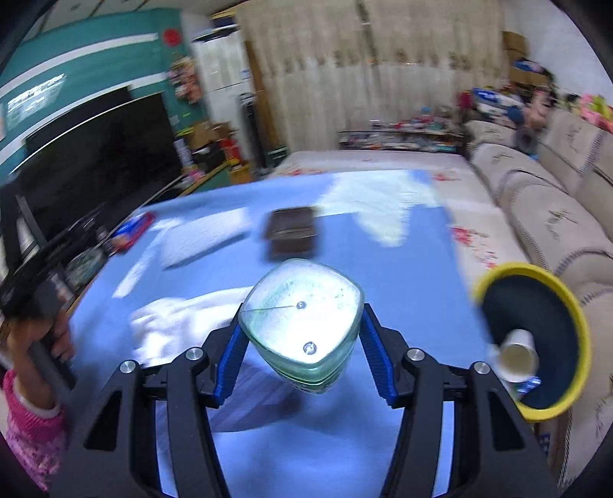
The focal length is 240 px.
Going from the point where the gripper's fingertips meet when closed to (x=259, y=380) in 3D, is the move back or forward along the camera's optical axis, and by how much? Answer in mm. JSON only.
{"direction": "forward", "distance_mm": 41}

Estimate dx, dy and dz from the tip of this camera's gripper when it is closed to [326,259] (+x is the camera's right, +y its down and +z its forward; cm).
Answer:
(2.5, -2.6, 13.7)

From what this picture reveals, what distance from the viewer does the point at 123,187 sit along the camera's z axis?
1.340 m

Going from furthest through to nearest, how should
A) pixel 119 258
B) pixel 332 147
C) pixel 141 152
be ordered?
pixel 332 147 → pixel 141 152 → pixel 119 258

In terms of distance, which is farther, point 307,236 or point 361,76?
point 361,76

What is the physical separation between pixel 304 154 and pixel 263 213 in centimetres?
225.3

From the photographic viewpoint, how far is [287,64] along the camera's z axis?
2041mm

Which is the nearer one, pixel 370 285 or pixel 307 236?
pixel 370 285

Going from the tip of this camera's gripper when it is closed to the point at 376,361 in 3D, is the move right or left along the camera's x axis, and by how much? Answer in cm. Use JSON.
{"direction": "right", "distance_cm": 2.6}

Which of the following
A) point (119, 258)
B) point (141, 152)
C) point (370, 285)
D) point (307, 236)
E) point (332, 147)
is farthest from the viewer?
point (332, 147)

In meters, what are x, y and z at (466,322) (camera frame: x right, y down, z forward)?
(0.147, 0.065, 0.169)

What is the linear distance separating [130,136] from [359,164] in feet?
6.243

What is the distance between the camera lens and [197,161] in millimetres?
1850

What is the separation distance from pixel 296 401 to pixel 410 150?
7.751 feet

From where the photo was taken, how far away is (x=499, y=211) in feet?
3.467

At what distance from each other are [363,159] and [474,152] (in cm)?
99.9

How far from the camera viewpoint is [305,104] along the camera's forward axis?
232.3 centimetres

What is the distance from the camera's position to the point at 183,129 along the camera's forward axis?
193.2 centimetres

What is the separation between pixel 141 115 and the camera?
4.298ft

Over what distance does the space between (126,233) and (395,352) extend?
51.4 cm

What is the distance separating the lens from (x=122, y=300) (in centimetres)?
27.1

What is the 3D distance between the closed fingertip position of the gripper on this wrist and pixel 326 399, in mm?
79

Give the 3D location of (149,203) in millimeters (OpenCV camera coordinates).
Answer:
(-1248, -385, 1573)

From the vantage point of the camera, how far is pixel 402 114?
2159 mm

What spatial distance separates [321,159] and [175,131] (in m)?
1.444

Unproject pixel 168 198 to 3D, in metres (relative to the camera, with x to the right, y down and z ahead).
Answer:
(-1.050, -0.406, 1.579)

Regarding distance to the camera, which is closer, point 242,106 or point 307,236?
point 307,236
